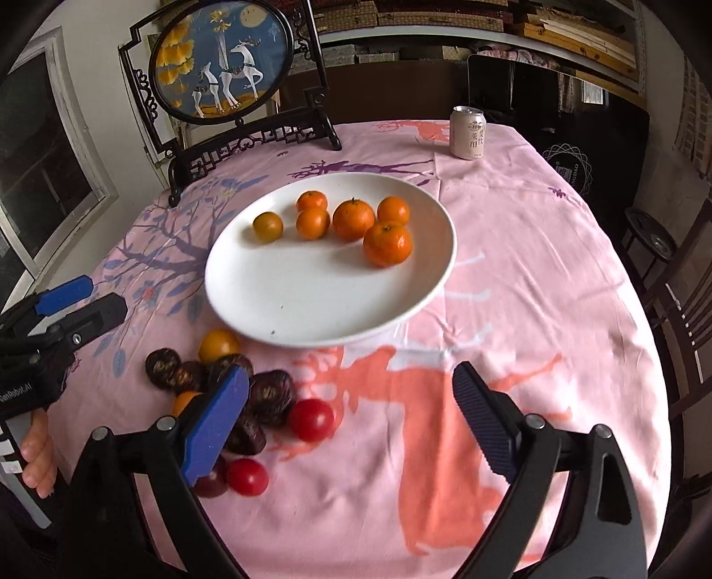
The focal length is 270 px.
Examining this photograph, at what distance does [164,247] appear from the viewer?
375 mm

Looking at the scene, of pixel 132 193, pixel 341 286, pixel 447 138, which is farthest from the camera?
pixel 132 193

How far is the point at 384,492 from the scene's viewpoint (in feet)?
0.467

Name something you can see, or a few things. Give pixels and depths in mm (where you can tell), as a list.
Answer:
- black stand (222, 62)
- drink can (467, 132): 373 mm
- white plate (311, 307): 242 mm

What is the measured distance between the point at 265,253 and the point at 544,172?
45.7cm

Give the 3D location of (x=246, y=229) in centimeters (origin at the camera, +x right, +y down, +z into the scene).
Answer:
(-13.1, -7.6, 31.6)

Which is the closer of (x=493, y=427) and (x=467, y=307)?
(x=493, y=427)

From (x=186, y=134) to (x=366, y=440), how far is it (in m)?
1.702

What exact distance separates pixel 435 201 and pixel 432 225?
3.1 centimetres

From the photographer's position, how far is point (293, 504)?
0.142m

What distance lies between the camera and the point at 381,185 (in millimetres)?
327

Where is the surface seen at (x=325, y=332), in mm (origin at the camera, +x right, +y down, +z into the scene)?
(-22, 34, 221)

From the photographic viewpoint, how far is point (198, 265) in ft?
1.048

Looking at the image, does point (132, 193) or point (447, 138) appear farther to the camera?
point (132, 193)

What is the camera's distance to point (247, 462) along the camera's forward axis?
14.4cm

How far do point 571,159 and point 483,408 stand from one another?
4.272ft

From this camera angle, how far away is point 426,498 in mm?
135

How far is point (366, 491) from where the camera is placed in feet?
0.475
